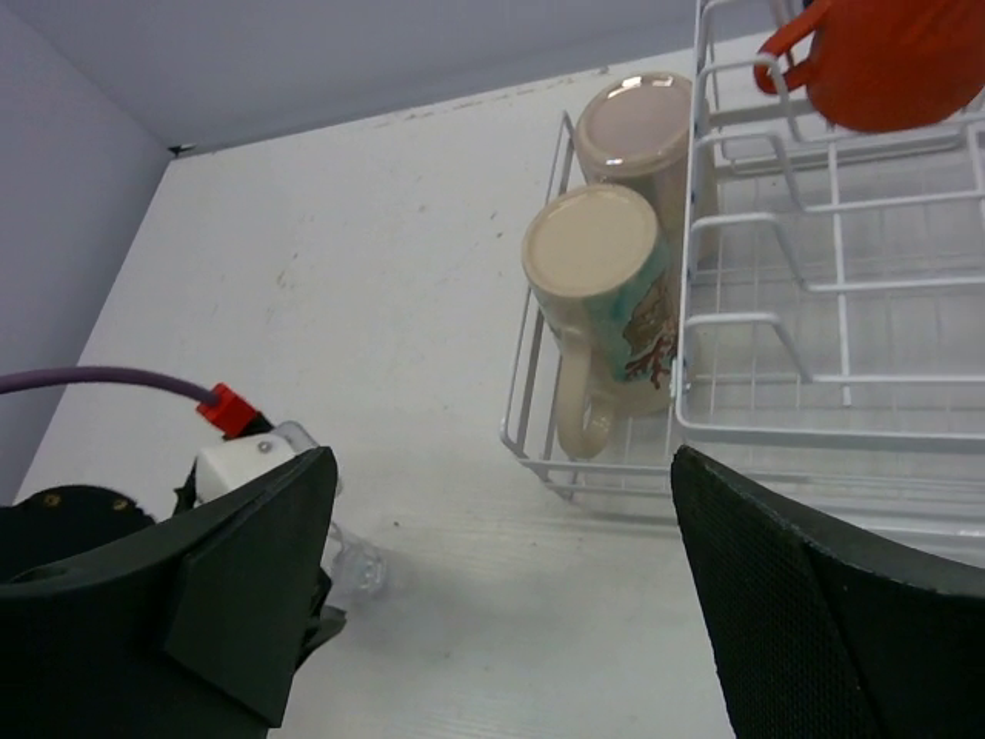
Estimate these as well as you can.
[request] Of the two objects the orange cup and the rack at <853, 324>, which is at the smaller distance from the gripper's fingertips?
[reply] orange cup
[request] Someone wants to drag the beige mug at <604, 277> to the orange cup. Do they drag it right or left in the picture?
[reply] right
[request] Is advancing the gripper 9 centimeters enough to take its fingertips past the beige mug? Yes or no?
[reply] no
